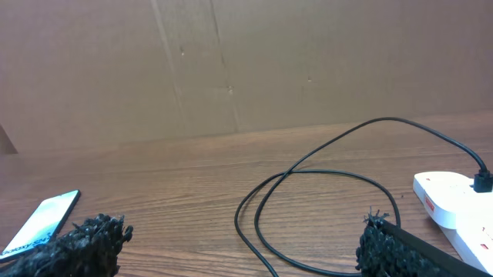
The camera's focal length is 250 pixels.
**Question:** Suppose a hand presses on the camera-view left side of the connector and shoves it sideways; will the connector go away from the gripper or toward the gripper?
**Answer:** Away from the gripper

**Question:** Someone directly in front of the camera, looking back at it, wants to face the connector. Should they turn right or left?
**Answer:** Left

**Question:** Suppose two copies of the power strip slid sideways at the same speed in opposite directions. Which way, right or left, is the one that exits the photo first going?
**Answer:** Right

**Question:** Bucketing x into two bins where bin 0 is the left half, which does the power strip fall in, column 0 or column 1?
**Answer:** Column 1

